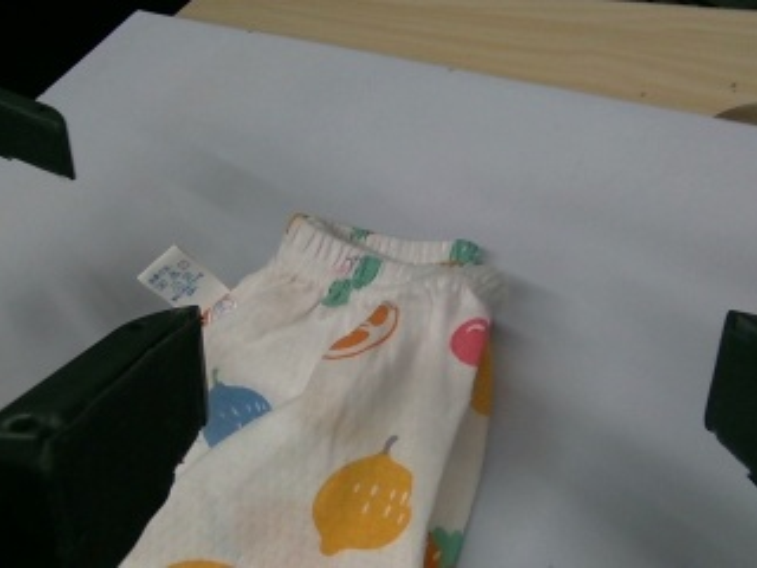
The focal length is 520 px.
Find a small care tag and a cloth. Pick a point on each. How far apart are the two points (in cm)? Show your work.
Small care tag: at (176, 278), depth ≈ 20.2 cm
Cloth: at (330, 472), depth ≈ 15.1 cm
Difference in the image plane ≈ 8.9 cm
Depth difference = 20.2 - 15.1 = 5.1 cm
Straight-line distance = √(difference in the image plane² + depth difference²) = √(8.9² + 5.1²) = 10.3 cm
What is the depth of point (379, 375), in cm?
14.8
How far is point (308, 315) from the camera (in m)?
0.192
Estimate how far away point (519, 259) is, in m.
0.193
